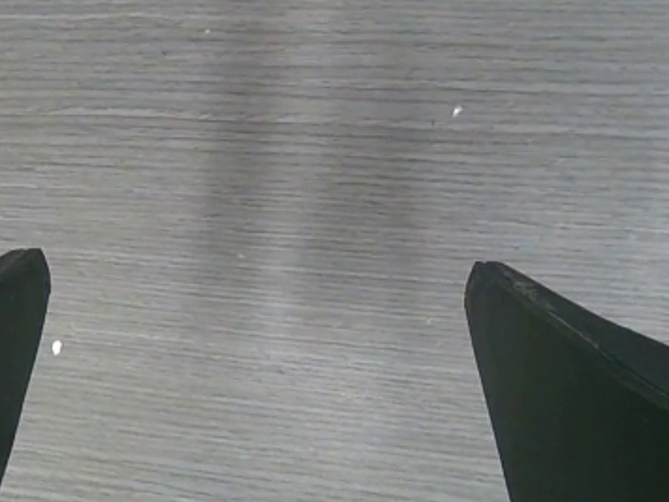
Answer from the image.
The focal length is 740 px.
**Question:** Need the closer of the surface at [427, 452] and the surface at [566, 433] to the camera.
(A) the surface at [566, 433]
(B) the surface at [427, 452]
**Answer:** (A) the surface at [566, 433]

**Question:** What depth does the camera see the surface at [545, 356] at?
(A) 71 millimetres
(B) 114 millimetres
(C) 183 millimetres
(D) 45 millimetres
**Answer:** (B) 114 millimetres

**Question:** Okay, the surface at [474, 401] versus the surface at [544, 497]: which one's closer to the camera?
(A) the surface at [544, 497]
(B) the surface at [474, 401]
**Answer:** (A) the surface at [544, 497]

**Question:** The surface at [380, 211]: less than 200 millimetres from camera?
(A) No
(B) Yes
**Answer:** (A) No

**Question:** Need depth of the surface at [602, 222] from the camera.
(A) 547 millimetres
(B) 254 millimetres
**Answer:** (B) 254 millimetres

